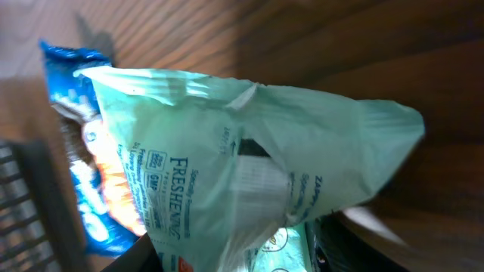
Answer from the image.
<question>vertical distance from gripper axis to the blue packet at <110, 238> (gripper frame)?
Options: down 9.0cm | up 9.0cm</question>
<answer>down 9.0cm</answer>
<question>Can you see if the blue packet at <110, 238> is left of the fingertips?
Options: Yes | No</question>
<answer>Yes</answer>
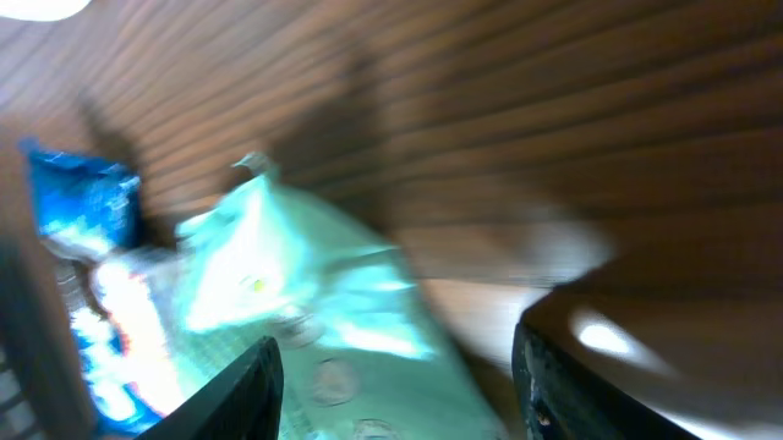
<question>vertical distance from gripper axis to the blue packet at <82, 187> (gripper frame)?</question>
<answer>up 1.0cm</answer>
<question>Can you see if the blue packet at <82, 187> is left of the fingertips?
Options: No | Yes</question>
<answer>Yes</answer>
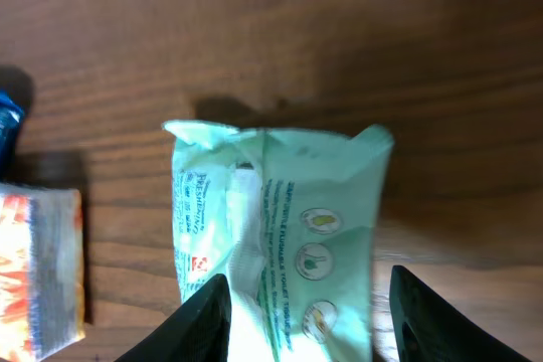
<question>vertical distance from gripper axis to the blue packet at <4, 114> (gripper frame)?
Options: down 3.7cm | up 3.7cm</question>
<answer>up 3.7cm</answer>
<question>Can you see if the blue packet at <4, 114> is left of the fingertips?
Options: Yes | No</question>
<answer>Yes</answer>
